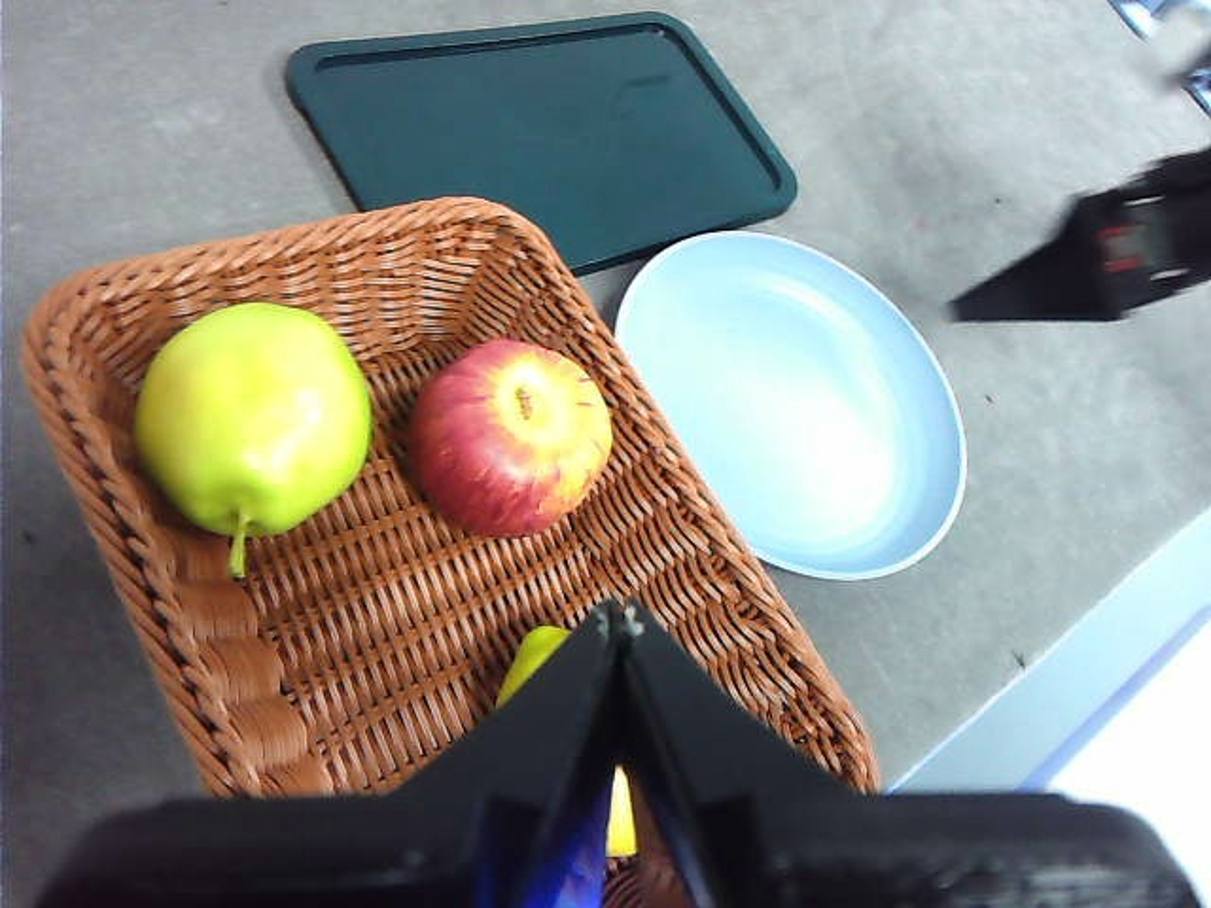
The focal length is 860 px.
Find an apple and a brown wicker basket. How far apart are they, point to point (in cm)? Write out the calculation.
Apple: pixel (511, 436), depth ≈ 30.1 cm
Brown wicker basket: pixel (326, 672), depth ≈ 30.4 cm
Gap in the image plane ≈ 10.6 cm
Depth gap = 30.4 - 30.1 = 0.3 cm
Straight-line distance = √(gap in the image plane² + depth gap²) = √(10.6² + 0.3²) = 10.6 cm
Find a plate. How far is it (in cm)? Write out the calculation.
Position in the image: (808, 401)
Edges: (699, 237), (915, 561)
Apparent size = √((915 - 699)² + (561 - 237)²) = 389 px
Real size ≈ 20.3 cm
Depth = focal length × real size / apparent size = 860 × 20.3 / 389 = 44.9 cm
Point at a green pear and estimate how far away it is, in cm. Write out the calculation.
Position in the image: (254, 424)
Edges: (165, 491), (342, 343)
Apparent size = √((342 - 165)² + (491 - 343)²) = 231 px
Real size ≈ 7.4 cm
Depth = focal length × real size / apparent size = 860 × 7.4 / 231 = 27.5 cm
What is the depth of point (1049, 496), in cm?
50.2
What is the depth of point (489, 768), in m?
0.082
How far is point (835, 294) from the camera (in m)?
0.502
